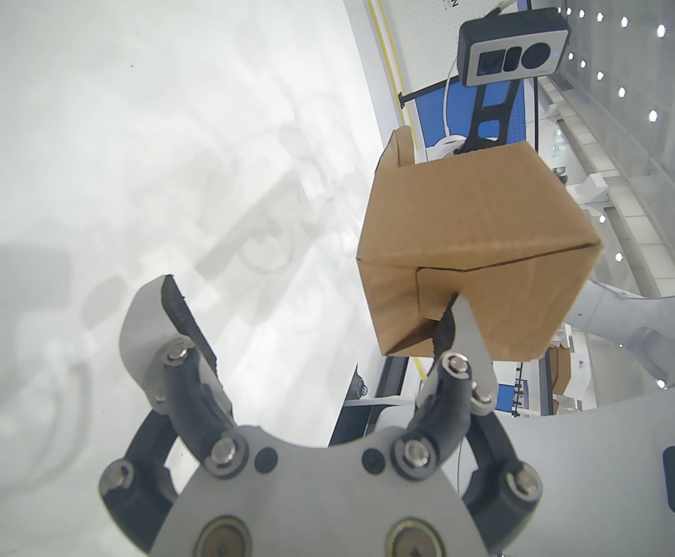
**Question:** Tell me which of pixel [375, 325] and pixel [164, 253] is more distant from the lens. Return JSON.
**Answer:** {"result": "pixel [164, 253]"}

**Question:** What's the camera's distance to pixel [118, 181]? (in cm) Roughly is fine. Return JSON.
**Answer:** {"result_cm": 16}

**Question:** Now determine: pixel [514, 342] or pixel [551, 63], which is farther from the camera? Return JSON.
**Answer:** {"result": "pixel [551, 63]"}

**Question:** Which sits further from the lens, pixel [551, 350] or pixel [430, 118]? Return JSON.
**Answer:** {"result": "pixel [430, 118]"}

